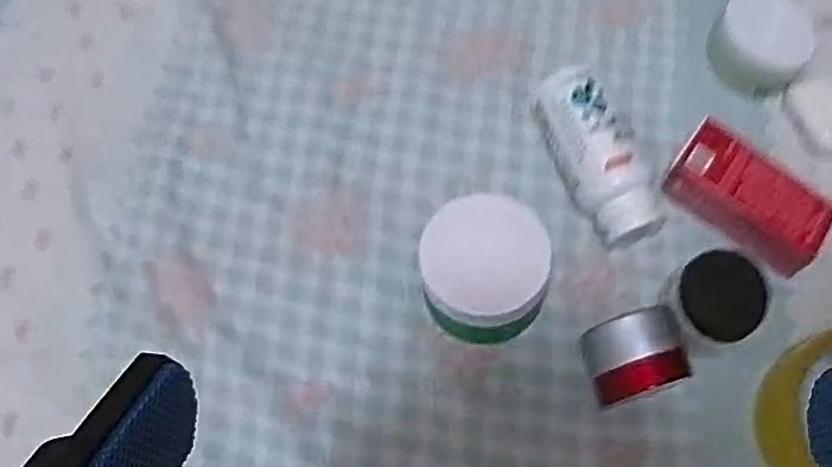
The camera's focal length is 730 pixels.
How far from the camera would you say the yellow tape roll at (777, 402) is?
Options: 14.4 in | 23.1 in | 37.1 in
14.4 in

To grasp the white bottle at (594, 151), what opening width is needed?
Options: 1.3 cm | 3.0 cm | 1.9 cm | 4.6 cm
4.6 cm

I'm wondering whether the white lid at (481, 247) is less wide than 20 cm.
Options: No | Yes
Yes

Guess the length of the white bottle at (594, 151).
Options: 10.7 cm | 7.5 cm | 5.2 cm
10.7 cm

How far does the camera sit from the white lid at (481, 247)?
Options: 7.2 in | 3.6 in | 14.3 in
14.3 in

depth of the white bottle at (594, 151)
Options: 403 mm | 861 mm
403 mm

